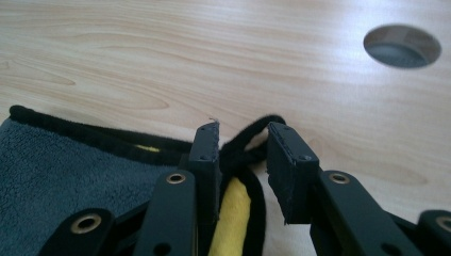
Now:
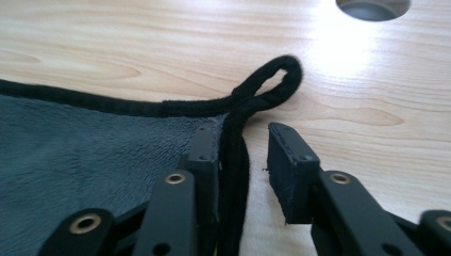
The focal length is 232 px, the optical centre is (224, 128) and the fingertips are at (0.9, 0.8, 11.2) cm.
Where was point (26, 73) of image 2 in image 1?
[62, 95]
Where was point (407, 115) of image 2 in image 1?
[433, 176]
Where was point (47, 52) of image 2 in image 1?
[82, 76]
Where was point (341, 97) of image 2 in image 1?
[364, 149]
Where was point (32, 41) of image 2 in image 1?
[69, 63]
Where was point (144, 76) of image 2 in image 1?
[171, 109]
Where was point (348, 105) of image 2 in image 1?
[371, 158]
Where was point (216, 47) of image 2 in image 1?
[242, 84]
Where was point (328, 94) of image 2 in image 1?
[351, 144]
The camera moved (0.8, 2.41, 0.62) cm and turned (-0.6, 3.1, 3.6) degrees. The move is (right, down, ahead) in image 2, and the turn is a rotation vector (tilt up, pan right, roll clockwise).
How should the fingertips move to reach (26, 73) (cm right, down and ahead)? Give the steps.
Match in image 1: (62, 95)
Lens distortion: small
With the camera's turn undone = (62, 95) rotated by (0.6, -3.1, -3.6) degrees = (40, 102)
Parallax in y = 102 - 73 = 29 px
Pixels from centre = 102 - 128 = -26 px
Depth = (focal length × move down - pixels from centre × move ahead) / parallax = (232 × 2.41 - (-26) × 0.62) / 29 = (559.12 - (-16.12)) / 29 = 575.24 / 29 = 19.8 cm
Right of the camera ≈ -17.2 cm
Down from the camera ≈ -4.8 cm
Offset = (right, down, depth) - fingertips = (-17.2, -4.8, 19.8) - (0.9, 0.8, 11.2) = (-18.1, -5.6, 8.6) cm
Between the fingers? no
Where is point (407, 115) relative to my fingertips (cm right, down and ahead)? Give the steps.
Match in image 1: (433, 176)
Lens distortion: small
With the camera's turn undone = (433, 176) rotated by (0.6, -3.1, -3.6) degrees = (413, 159)
Parallax in y = 159 - 115 = 44 px
Pixels from centre = 159 - 128 = 31 px
Depth = (focal length × move down - pixels from centre × move ahead) / parallax = (232 × 2.41 - 31 × 0.62) / 44 = (559.12 - 19.22) / 44 = 539.9 / 44 = 12.3 cm
Right of the camera ≈ 9.9 cm
Down from the camera ≈ -0.7 cm
Offset = (right, down, depth) - fingertips = (9.9, -0.7, 12.3) - (0.9, 0.8, 11.2) = (9.0, -1.5, 1.1) cm
Between the fingers? no
